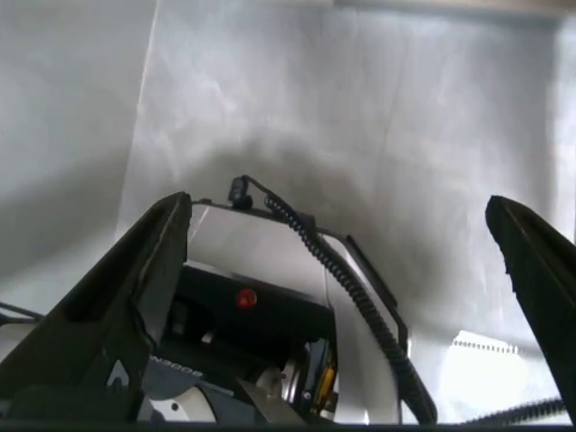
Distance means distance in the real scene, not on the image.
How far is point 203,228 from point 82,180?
15.45 inches

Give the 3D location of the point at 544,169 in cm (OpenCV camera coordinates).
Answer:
(45.2, -8.2, 66.0)

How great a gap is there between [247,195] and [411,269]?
1.132 ft

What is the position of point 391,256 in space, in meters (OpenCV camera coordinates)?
(0.201, 0.077, 0.746)

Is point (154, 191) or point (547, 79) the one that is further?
point (154, 191)

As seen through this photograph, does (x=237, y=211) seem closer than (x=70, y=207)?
Yes

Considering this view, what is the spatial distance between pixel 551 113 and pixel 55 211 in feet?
3.07

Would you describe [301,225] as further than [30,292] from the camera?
No

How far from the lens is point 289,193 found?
31.97 inches

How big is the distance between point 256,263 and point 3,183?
1.524ft

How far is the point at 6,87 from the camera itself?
65.1 centimetres

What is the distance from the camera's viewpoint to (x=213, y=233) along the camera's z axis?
0.58 meters

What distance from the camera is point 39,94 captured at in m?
0.70

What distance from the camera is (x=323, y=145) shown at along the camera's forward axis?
2.587 feet

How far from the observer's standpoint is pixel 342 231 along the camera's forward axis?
2.547 ft

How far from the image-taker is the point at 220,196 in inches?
33.81

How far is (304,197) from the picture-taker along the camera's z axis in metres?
0.80

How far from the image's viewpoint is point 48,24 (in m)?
0.69

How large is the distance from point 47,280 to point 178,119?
422mm

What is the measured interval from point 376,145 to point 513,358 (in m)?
0.47

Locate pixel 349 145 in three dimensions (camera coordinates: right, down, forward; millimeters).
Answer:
(123, -139, 771)
